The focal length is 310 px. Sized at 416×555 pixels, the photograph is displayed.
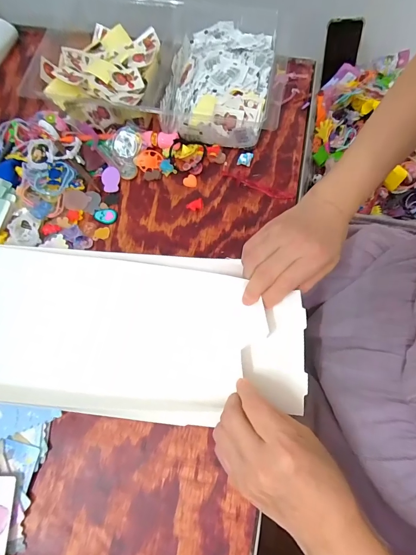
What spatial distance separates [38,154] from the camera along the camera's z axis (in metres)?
0.411

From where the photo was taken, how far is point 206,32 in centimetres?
46.6

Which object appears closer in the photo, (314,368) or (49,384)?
(49,384)

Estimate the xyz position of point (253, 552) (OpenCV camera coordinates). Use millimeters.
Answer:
(41, 245, 272)

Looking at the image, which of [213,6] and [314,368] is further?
[213,6]

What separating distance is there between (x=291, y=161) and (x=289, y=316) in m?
0.216

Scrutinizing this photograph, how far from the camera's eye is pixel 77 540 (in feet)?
0.933

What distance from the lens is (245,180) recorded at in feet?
1.342

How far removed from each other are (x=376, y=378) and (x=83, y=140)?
44.9cm

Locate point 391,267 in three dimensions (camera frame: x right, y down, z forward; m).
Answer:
(0.216, -0.011, 0.362)

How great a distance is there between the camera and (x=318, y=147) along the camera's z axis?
69.4 centimetres

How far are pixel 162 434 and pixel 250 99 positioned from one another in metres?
0.405

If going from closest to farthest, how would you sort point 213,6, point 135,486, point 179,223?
point 135,486 < point 179,223 < point 213,6

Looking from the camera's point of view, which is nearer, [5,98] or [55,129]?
[55,129]

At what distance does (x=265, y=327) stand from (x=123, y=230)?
209 millimetres

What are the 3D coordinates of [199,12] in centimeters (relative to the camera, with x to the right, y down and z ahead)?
(-2.4, -76.7, 93.0)

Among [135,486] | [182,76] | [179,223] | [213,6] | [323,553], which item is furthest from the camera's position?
[213,6]

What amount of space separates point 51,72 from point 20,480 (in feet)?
1.553

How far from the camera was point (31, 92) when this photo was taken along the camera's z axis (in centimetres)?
40.6

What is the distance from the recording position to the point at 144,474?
299 millimetres

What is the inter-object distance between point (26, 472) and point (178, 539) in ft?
0.517

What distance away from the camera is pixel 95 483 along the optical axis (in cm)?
30.0

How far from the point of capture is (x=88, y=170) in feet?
1.367
